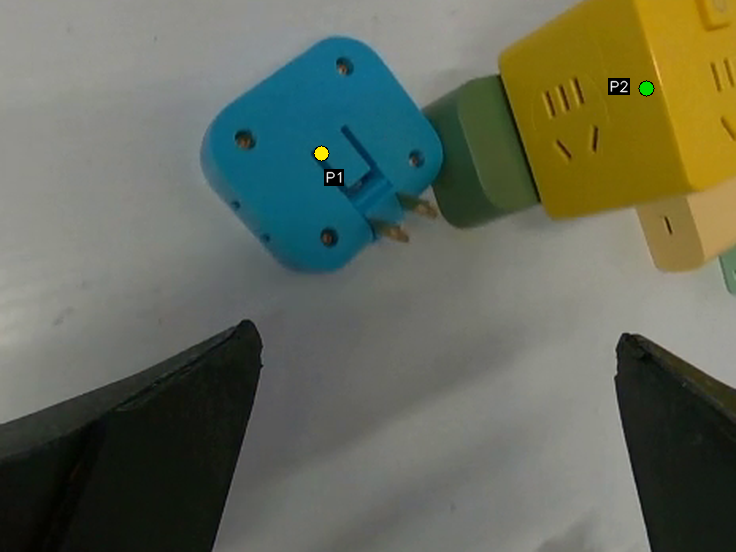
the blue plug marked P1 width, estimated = 6 cm.
